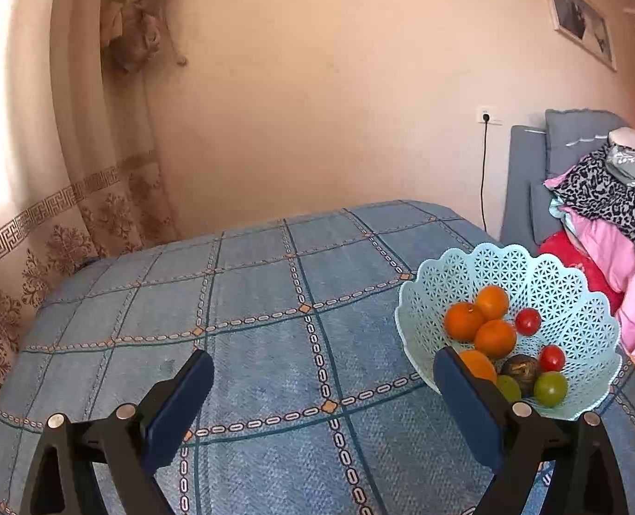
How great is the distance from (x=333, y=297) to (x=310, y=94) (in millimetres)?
959

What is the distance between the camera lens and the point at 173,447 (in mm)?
66

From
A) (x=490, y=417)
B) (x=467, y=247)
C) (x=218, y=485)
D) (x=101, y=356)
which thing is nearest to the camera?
(x=490, y=417)

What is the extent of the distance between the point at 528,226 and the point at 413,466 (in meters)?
1.51

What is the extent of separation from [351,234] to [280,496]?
384 millimetres

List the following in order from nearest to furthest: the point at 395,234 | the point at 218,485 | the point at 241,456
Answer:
the point at 218,485 < the point at 241,456 < the point at 395,234

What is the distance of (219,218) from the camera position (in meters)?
1.16

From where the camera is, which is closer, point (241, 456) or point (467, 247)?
point (241, 456)

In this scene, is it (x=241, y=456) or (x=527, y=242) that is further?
(x=527, y=242)

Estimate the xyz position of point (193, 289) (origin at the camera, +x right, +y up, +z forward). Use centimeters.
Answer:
(-17.2, -4.3, 36.7)

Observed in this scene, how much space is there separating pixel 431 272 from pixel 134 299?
0.40m

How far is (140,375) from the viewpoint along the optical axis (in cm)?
23.7

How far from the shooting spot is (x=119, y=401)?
20.4 cm

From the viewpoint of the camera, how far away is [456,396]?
0.08 m

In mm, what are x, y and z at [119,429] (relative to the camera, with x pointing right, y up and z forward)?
(-54, -46, 52)

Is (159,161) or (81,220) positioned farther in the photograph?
(159,161)

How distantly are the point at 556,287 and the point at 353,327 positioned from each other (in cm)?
22.8

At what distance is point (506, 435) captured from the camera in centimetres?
5.3

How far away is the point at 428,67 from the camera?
982 mm

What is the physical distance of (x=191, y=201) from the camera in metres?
1.10

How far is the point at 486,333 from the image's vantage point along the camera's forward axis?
0.656 ft

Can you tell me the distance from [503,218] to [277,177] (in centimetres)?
126.9

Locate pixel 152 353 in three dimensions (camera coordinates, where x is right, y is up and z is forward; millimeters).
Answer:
(-184, -105, 265)
